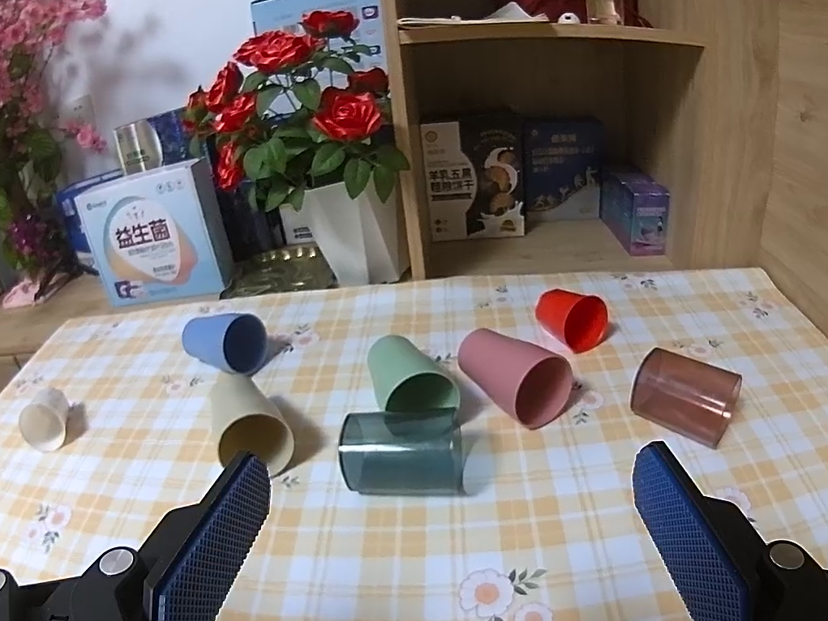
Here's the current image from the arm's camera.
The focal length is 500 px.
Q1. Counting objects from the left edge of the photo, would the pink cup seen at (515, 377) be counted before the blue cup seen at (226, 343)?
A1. no

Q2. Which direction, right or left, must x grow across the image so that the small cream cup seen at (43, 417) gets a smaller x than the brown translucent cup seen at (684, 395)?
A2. right

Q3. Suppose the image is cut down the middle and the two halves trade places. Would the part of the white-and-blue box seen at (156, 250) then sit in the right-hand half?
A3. yes

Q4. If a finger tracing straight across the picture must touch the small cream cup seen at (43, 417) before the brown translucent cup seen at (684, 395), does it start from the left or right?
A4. left

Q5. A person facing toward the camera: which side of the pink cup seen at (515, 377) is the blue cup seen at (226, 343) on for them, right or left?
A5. right

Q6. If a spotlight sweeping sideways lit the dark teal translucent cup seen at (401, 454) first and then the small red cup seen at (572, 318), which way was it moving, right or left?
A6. right

